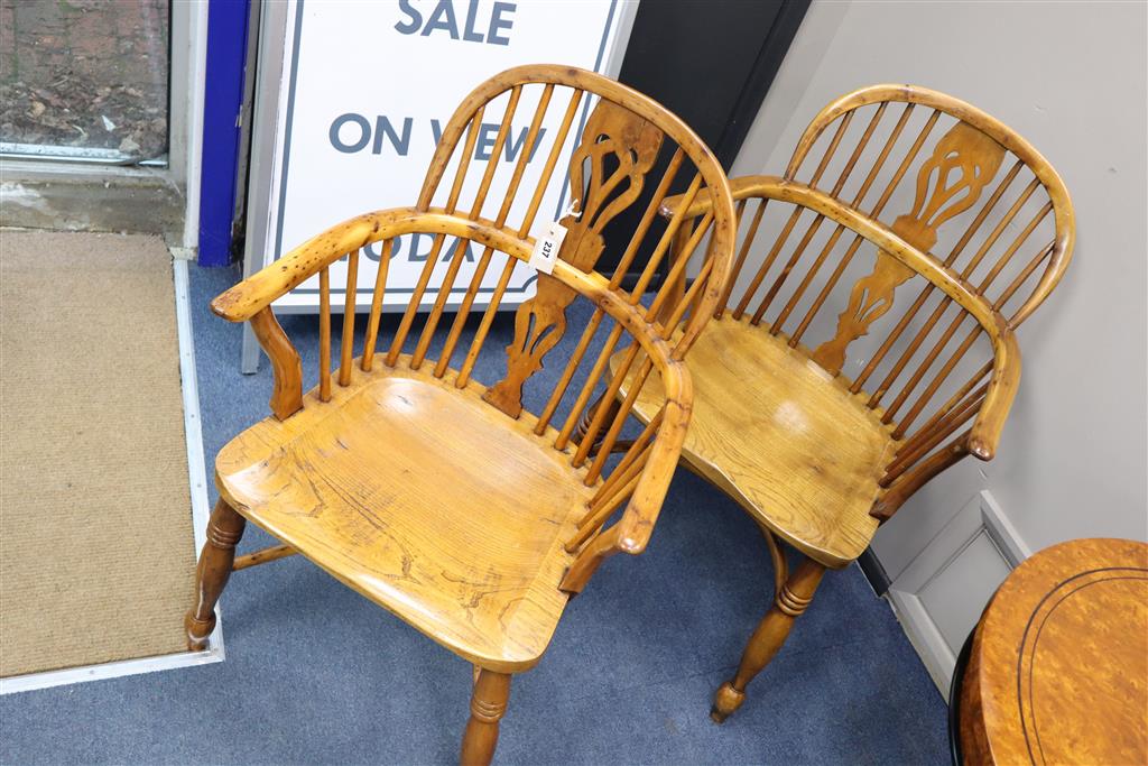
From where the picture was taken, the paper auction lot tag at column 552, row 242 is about 1.5 m away.
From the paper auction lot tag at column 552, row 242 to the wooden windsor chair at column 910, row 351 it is 0.5 m.
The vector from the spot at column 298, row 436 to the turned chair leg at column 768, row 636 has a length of 0.6 m.
